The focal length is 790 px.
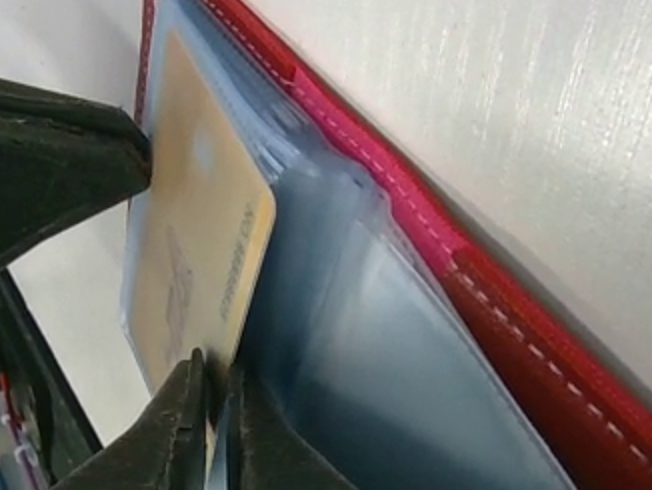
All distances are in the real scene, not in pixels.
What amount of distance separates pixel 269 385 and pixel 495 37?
2.70 inches

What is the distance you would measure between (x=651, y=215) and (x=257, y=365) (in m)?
0.072

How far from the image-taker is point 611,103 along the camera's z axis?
0.082m

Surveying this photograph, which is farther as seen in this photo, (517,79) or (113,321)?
(113,321)

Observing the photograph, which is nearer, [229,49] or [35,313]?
[229,49]

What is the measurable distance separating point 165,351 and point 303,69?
7.2 centimetres

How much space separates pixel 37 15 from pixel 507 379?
8.55 inches

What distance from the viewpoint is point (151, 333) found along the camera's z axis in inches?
6.90

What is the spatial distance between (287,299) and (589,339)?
0.049 m

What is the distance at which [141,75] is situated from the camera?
0.596 feet

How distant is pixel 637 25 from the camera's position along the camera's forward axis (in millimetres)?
78

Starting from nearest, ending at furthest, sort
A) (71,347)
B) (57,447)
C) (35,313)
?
1. (71,347)
2. (35,313)
3. (57,447)

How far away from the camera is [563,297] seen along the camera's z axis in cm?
9.3

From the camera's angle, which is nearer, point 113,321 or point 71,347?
point 113,321

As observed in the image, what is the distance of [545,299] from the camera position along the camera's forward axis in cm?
9.6

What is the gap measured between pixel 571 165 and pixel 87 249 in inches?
8.51

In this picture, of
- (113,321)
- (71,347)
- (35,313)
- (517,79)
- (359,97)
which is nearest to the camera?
(517,79)

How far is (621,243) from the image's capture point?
85mm

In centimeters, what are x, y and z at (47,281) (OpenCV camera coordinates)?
(-12.7, 1.6, 34.7)

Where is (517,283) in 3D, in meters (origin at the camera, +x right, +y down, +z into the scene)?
(0.023, 0.005, 0.099)

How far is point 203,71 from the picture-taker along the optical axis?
134 millimetres

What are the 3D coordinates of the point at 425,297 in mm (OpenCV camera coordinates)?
(13, 7, 103)

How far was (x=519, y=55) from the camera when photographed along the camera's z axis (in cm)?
9.0
